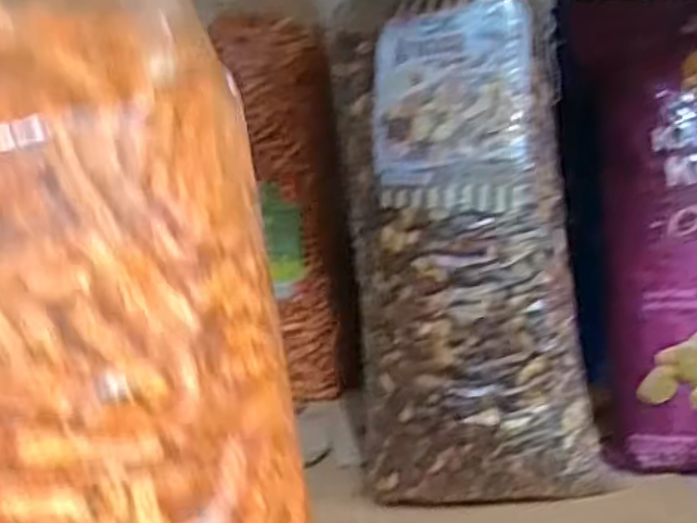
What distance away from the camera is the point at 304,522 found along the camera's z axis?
27.2 centimetres

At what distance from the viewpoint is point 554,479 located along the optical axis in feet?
2.167

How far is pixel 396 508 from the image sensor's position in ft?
2.344

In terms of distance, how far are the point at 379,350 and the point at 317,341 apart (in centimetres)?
25.9

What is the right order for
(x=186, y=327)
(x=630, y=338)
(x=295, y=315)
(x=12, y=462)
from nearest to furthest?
(x=12, y=462) → (x=186, y=327) → (x=630, y=338) → (x=295, y=315)

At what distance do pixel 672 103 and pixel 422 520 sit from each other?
41.2 centimetres

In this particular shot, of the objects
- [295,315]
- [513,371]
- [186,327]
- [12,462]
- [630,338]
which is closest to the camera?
[12,462]

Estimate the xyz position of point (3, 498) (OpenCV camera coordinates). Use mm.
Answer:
(-83, 58, 214)

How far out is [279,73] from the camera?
0.881 meters

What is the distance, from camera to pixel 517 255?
0.656 metres

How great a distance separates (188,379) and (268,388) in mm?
32

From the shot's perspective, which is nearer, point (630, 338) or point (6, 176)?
point (6, 176)

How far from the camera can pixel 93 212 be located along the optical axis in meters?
0.233

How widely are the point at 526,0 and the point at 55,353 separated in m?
0.550

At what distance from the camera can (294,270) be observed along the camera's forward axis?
0.914 metres

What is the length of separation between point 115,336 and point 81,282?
1.6 cm

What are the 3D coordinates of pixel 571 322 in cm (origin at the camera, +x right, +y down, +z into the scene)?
(17.8, 4.9, 67.7)

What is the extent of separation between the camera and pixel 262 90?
34.77 inches

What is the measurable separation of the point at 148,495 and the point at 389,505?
0.520m

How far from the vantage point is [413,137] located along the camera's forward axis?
66.7cm

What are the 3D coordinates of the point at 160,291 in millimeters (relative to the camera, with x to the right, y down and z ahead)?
(-51, 8, 240)

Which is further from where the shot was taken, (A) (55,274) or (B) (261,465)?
(B) (261,465)

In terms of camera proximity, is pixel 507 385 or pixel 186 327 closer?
pixel 186 327
